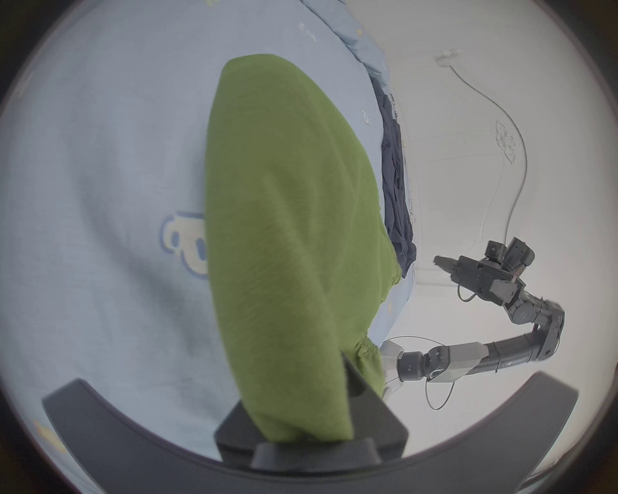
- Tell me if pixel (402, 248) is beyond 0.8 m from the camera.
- no
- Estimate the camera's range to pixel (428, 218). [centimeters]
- 69.9 cm
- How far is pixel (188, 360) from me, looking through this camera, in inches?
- 3.1 in
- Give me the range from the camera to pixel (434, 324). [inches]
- 25.9 in
